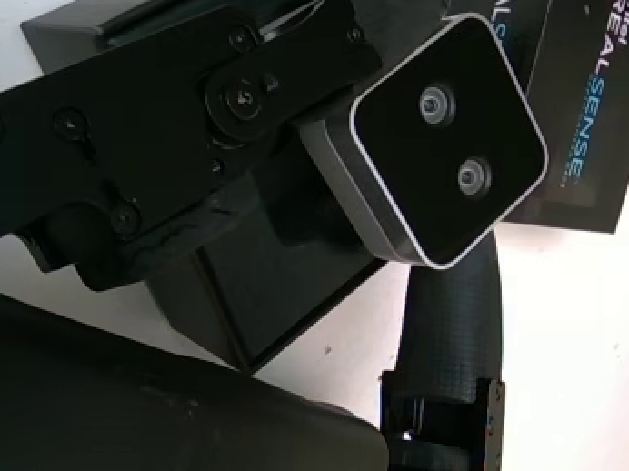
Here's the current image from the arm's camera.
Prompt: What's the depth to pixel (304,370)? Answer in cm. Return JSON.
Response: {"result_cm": 24.0}

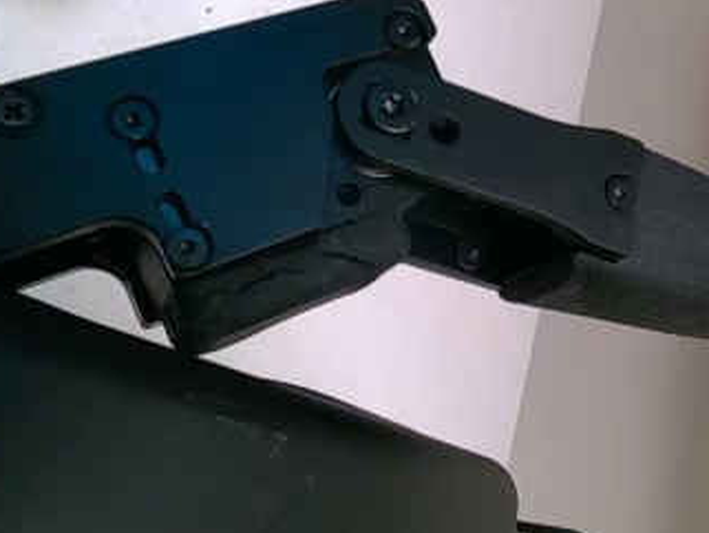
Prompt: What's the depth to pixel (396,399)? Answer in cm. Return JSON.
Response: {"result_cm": 48.1}

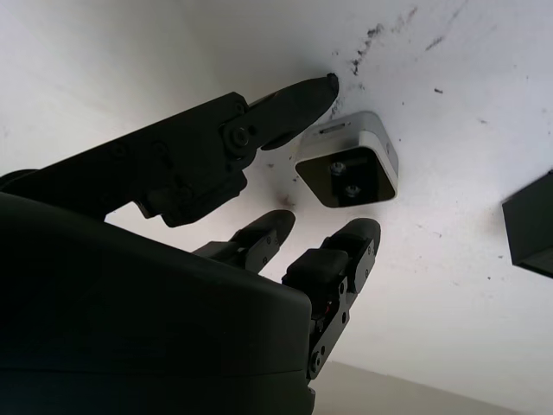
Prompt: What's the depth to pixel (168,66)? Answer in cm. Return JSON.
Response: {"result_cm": 16.4}

